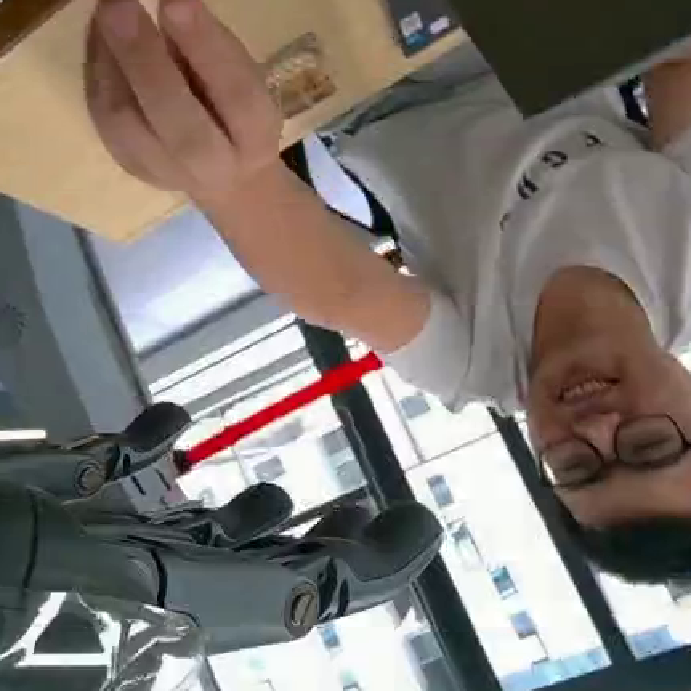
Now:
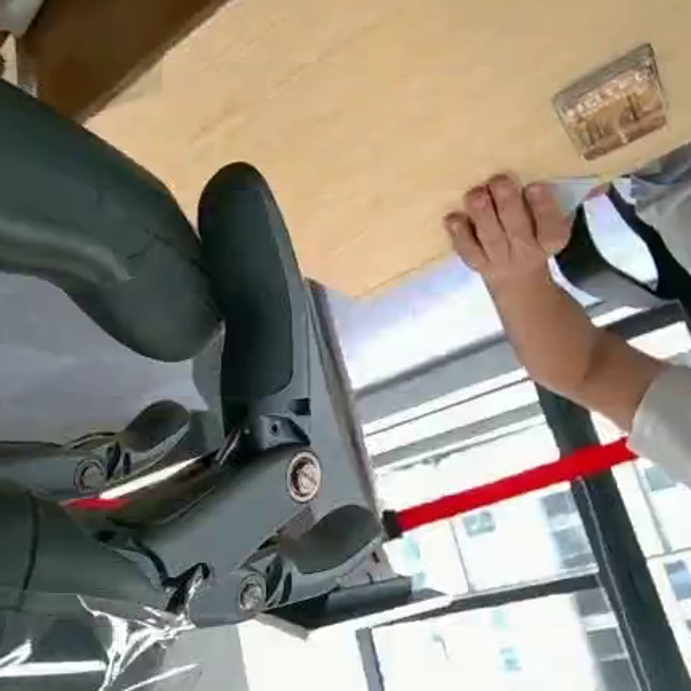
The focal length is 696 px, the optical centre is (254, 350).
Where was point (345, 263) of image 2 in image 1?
[101, 208]
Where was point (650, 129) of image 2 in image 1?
[326, 94]
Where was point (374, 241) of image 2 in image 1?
[129, 189]
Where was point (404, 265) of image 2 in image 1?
[158, 210]
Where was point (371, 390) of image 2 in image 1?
[154, 350]
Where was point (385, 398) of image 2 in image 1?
[169, 356]
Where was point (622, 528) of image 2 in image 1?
[383, 444]
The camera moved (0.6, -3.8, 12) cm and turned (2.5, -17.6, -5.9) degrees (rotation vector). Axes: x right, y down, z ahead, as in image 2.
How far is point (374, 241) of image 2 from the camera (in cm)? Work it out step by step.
Same point in image 1: (129, 189)
Lens distortion: small
Without the rotation = (129, 189) rotated by (-2.5, 17.6, 5.9) degrees = (360, 221)
Disparity in y = 221 - 241 = -20 px
Pixels from centre = 221 - 350 = -129 px
Depth = (focal length * move down - pixels from centre * move ahead) / disparity = (696 * (-3.8) - (-129) * 12) / (-20) = (-2644.8 - (-1548)) / (-20) = -1096.8 / (-20) = 54.8 cm
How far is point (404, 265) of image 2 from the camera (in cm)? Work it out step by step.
Same point in image 1: (158, 210)
Lens distortion: small
Without the rotation = (158, 210) rotated by (-2.5, 17.6, 5.9) degrees = (387, 243)
Disparity in y = 243 - 265 = -22 px
Pixels from centre = 243 - 350 = -107 px
Depth = (focal length * move down - pixels from centre * move ahead) / disparity = (696 * (-3.8) - (-107) * 12) / (-22) = (-2644.8 - (-1284)) / (-22) = -1360.8 / (-22) = 61.9 cm
